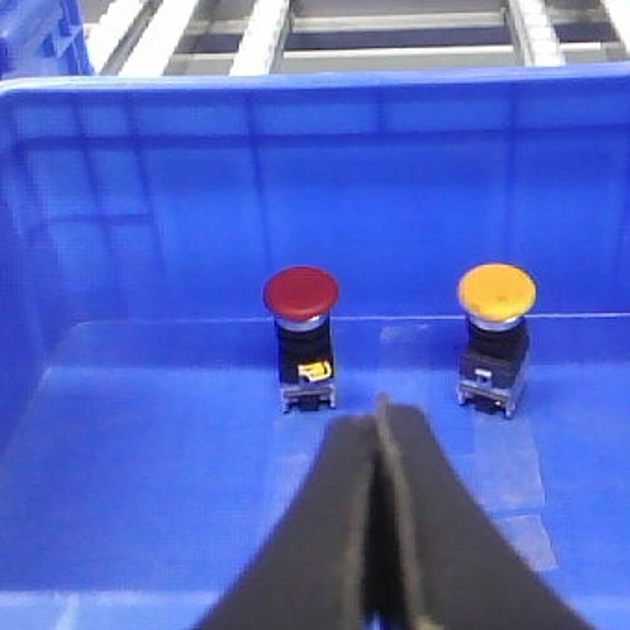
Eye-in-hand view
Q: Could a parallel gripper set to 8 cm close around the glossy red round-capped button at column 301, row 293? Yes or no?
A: Yes.
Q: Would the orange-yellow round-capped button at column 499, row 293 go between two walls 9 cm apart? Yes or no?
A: Yes.
